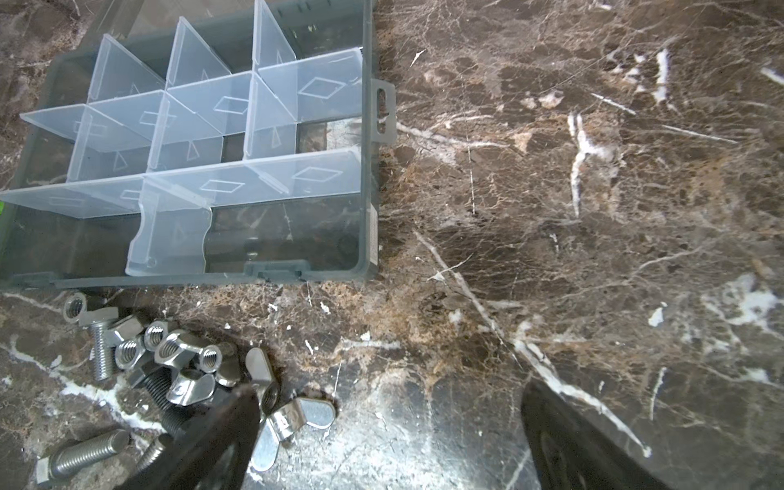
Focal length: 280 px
Q: Looking down the gripper's axis, how far ahead of the tips is the grey organizer box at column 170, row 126 (mm)? Write numbers in words.
A: One hundred fifty-four millimetres.
Q: Point the gripper at the grey organizer box: going by the camera picture, up or down?
A: Up.
Q: Align with the grey organizer box: left or right?
A: Left.
